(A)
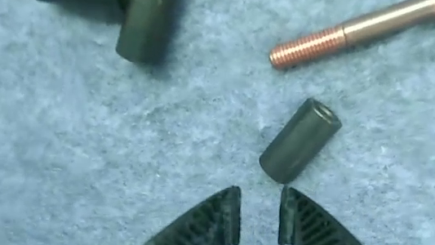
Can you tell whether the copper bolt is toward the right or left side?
Right.
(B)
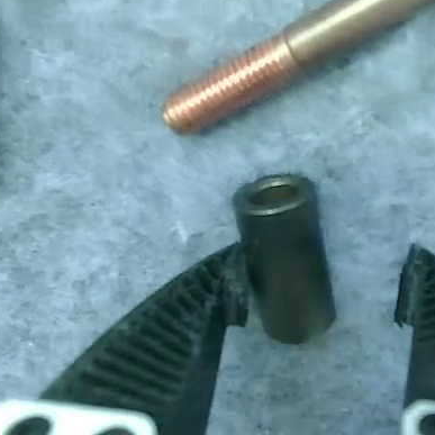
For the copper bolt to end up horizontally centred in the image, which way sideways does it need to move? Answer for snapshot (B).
Left.
